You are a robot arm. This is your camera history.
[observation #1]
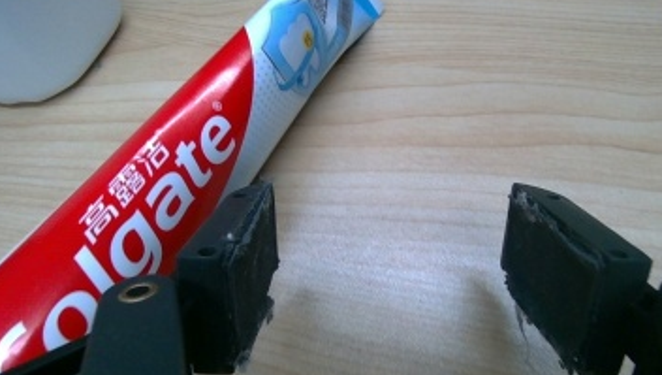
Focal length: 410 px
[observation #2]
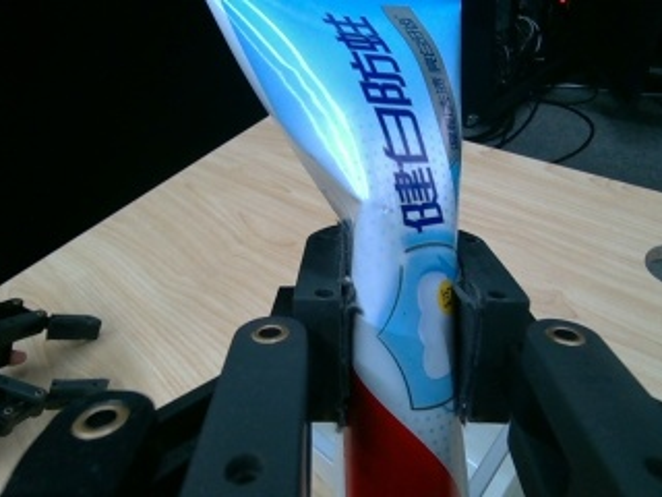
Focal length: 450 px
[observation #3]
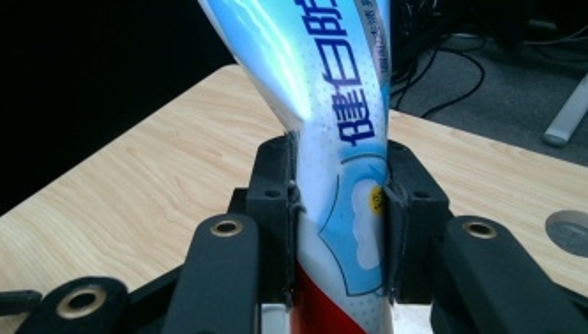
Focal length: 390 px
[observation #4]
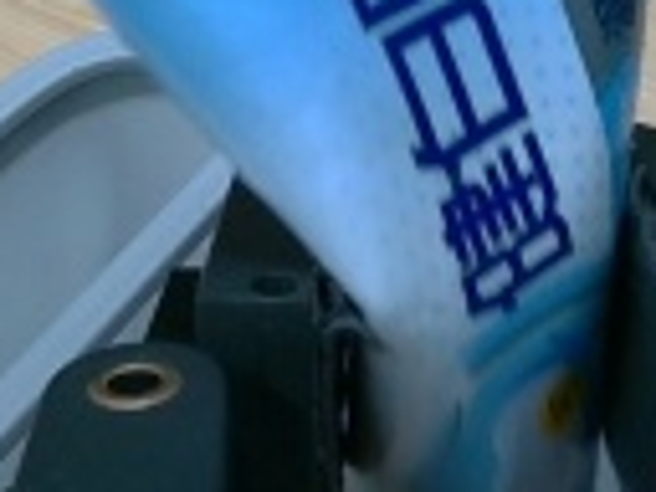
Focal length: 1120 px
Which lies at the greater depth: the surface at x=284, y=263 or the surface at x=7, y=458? surface at x=7, y=458
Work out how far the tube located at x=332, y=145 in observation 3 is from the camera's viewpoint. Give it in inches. 3.2
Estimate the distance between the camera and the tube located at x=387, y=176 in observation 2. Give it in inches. 3.2
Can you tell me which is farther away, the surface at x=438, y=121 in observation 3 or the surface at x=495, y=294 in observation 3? surface at x=438, y=121 in observation 3
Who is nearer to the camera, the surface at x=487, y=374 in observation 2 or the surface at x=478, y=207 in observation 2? surface at x=487, y=374 in observation 2
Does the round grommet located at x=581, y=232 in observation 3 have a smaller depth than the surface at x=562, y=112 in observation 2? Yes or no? Yes
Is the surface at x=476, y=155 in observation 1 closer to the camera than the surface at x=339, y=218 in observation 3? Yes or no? No
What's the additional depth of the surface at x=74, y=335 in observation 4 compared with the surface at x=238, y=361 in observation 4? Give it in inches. 2.0
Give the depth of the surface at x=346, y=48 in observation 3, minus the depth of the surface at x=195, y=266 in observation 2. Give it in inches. -14.8
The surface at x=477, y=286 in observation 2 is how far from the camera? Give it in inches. 3.1
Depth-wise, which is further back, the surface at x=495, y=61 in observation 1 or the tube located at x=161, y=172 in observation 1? surface at x=495, y=61 in observation 1
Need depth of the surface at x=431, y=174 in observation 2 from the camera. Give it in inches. 3.3
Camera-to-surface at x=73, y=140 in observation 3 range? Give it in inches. 29.0
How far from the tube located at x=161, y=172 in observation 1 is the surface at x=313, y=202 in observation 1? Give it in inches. 2.0
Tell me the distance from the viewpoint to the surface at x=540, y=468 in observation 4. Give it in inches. 3.4
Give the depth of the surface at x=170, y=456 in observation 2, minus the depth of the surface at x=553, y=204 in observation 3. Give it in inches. -11.2
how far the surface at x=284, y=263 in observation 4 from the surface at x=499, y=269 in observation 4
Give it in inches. 0.6
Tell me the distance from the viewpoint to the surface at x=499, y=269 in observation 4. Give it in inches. 3.2
